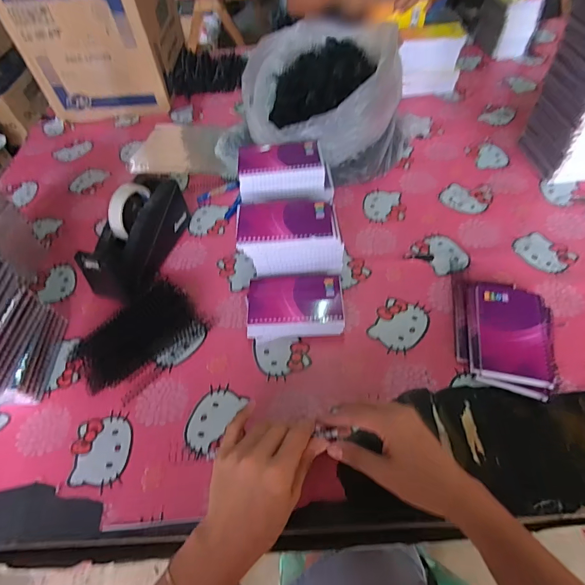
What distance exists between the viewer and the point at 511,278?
1.820 ft

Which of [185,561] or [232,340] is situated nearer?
[185,561]

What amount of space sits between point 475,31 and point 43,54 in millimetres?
1120

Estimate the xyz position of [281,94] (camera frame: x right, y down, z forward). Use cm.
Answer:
(-2.1, -36.8, 68.9)

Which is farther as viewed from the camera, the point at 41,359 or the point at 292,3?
the point at 292,3

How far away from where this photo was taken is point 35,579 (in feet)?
3.652

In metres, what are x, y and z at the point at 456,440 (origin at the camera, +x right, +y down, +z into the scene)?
(0.192, 0.173, 0.435)

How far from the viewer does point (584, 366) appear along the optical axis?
1.560ft

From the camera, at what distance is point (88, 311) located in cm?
58.9

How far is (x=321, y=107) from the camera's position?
639mm

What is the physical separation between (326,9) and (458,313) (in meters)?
0.960

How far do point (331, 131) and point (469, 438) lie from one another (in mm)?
495

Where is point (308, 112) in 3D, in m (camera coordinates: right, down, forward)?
(0.028, -0.318, 0.654)

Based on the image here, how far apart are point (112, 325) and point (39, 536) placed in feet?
0.830

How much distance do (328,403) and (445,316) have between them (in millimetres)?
210

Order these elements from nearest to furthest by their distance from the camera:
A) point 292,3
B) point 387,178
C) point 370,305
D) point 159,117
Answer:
point 370,305 → point 387,178 → point 159,117 → point 292,3

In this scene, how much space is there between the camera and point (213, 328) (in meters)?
0.544

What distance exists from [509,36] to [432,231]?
0.716 m

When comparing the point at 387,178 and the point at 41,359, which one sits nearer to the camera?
the point at 41,359

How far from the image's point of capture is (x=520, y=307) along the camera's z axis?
1.626 feet

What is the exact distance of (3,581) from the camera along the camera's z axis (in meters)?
1.099

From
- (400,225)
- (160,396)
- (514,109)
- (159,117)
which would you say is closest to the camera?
(160,396)

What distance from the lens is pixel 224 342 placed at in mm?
531
